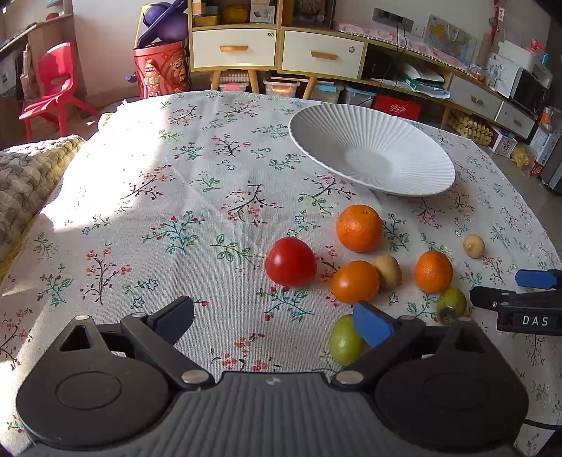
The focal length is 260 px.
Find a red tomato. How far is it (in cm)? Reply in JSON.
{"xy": [291, 261], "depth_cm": 18.1}
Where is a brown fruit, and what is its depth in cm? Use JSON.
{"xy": [387, 271], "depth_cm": 18.9}
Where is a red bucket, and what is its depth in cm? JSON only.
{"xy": [163, 70], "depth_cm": 93.4}
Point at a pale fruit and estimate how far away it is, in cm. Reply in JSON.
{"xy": [473, 245], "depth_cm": 22.2}
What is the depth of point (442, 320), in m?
0.17
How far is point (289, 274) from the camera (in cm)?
18.1
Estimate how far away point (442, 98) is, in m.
1.04
